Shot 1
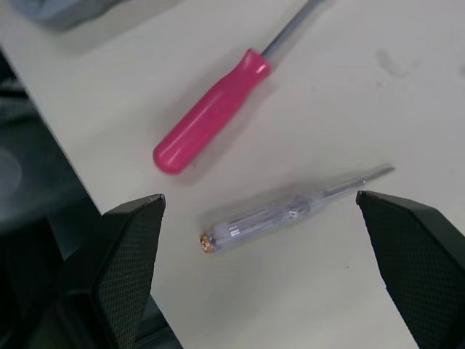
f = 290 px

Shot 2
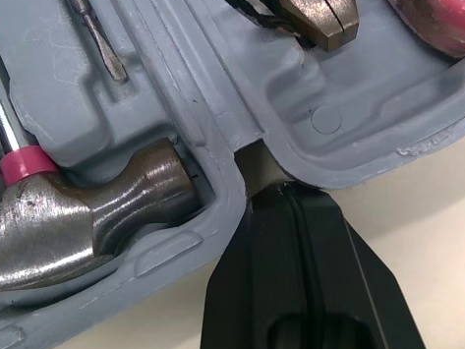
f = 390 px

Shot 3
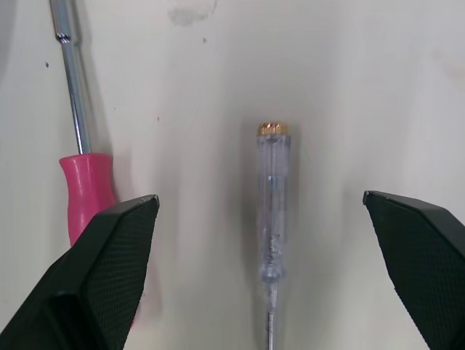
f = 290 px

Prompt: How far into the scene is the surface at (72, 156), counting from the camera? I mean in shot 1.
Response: 188 mm.

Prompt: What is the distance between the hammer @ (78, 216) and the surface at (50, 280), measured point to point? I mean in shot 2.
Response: 16 mm.

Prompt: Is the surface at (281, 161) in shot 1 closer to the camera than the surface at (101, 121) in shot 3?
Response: No.

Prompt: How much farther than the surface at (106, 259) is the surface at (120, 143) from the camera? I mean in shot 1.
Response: 127 mm.

